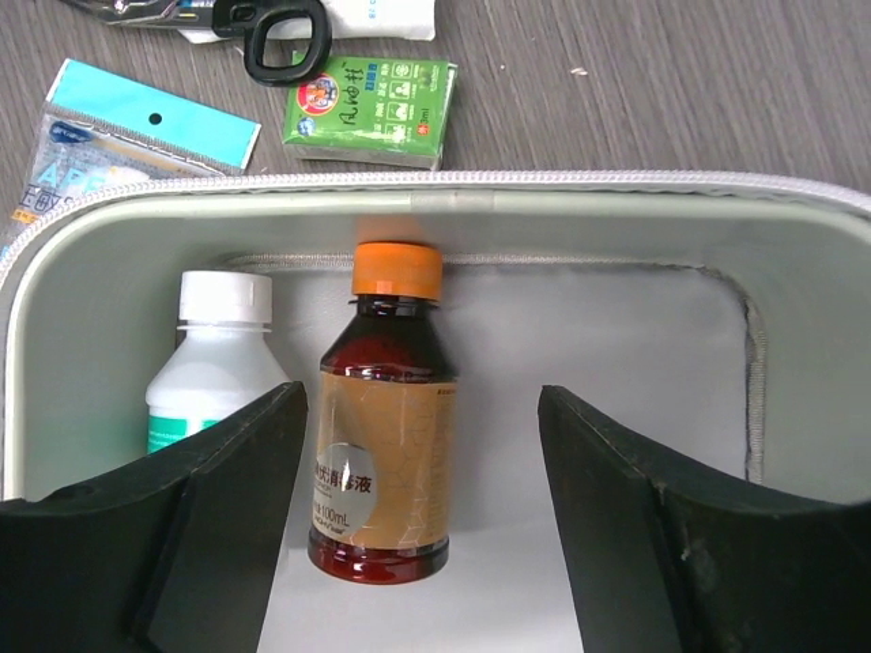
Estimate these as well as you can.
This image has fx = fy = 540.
- How far away from the viewer does the white bottle sit? Measure in inches. Round it. Leave out the unit.
= 6
- Check the length of the green packet. Measure in inches. Round it. Leave out the unit.
= 2
- How far does the green packet lie from the point of view of this shot? Measure in inches. Round it. Leave out the unit.
= 7
- Check whether the width of the green packet is under 0.7 in.
= No.
